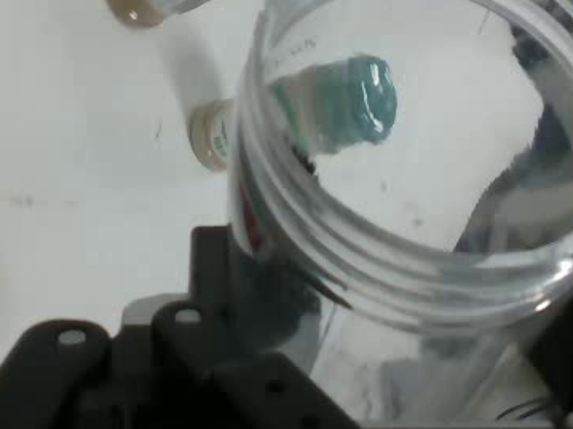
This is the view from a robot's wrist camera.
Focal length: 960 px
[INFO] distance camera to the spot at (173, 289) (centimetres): 47.0
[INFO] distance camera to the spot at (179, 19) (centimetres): 50.4
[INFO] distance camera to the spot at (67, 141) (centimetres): 43.3
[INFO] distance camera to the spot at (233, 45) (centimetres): 53.7
